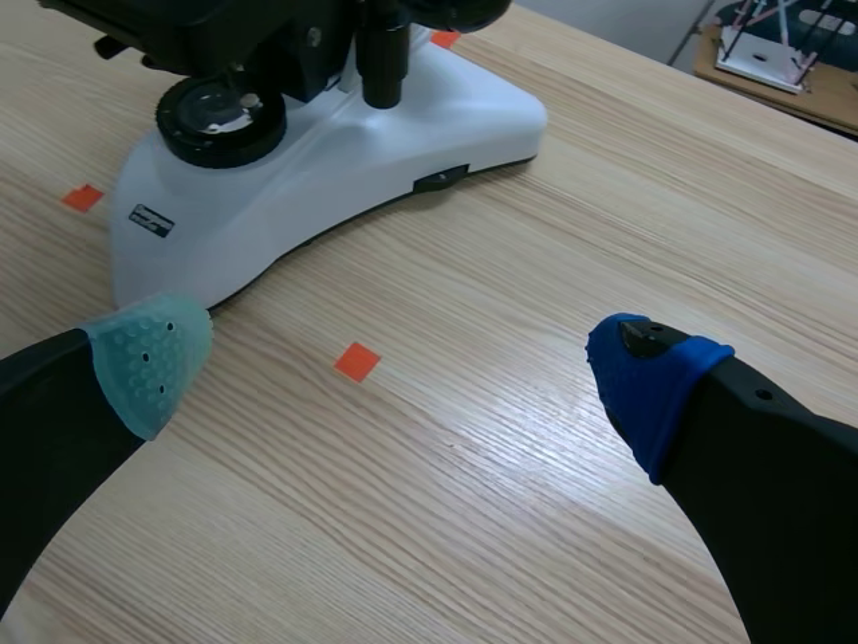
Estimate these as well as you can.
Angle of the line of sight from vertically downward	30 degrees
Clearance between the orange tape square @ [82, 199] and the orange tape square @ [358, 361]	0.195 meters
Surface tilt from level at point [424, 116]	23 degrees
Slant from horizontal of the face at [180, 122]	9 degrees
